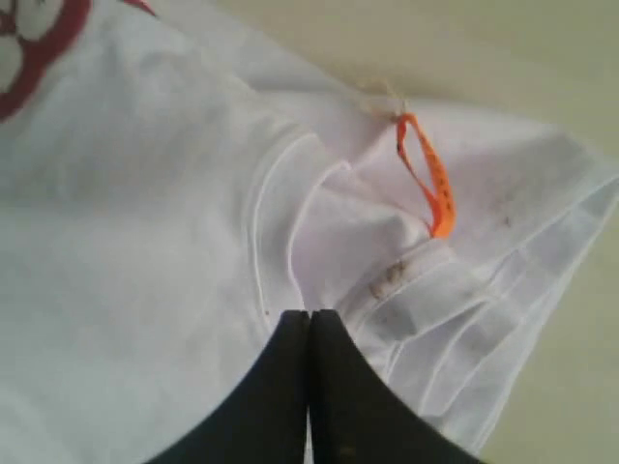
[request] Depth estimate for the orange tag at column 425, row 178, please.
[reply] 210 millimetres
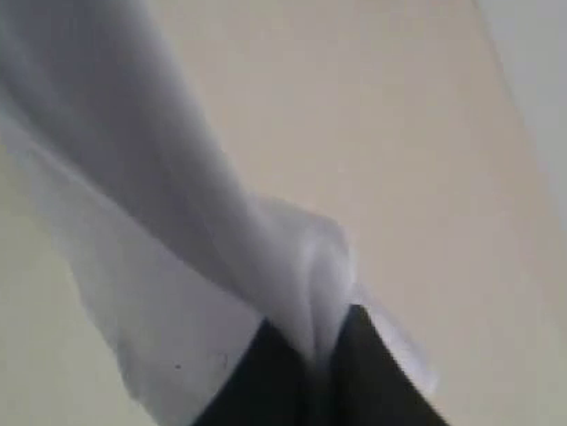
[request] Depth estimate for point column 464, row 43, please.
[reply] 520 millimetres
